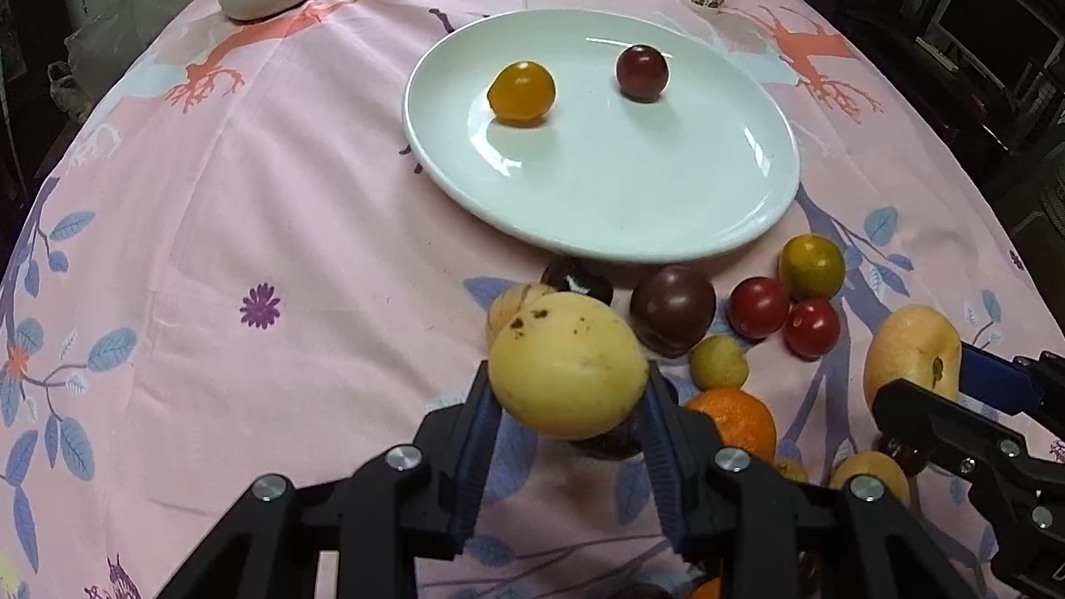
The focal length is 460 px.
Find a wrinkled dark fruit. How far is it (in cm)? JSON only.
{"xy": [564, 274], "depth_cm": 20.5}
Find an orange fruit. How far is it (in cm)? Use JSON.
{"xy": [743, 419], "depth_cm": 16.3}
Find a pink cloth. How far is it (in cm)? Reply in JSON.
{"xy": [239, 288], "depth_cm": 19.9}
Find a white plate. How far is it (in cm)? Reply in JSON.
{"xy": [684, 176], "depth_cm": 28.1}
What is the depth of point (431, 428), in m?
0.090
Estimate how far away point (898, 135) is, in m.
0.356
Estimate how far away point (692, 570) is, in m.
0.149
